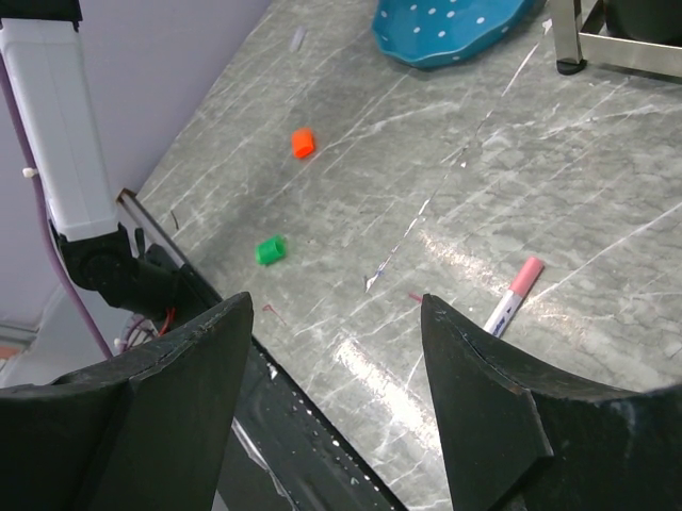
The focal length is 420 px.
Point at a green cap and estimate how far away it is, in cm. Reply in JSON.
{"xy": [271, 250], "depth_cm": 45.9}
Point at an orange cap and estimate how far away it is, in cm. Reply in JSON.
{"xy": [302, 138], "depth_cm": 50.3}
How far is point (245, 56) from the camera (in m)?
0.69
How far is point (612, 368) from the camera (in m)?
0.27
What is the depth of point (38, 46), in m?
0.34
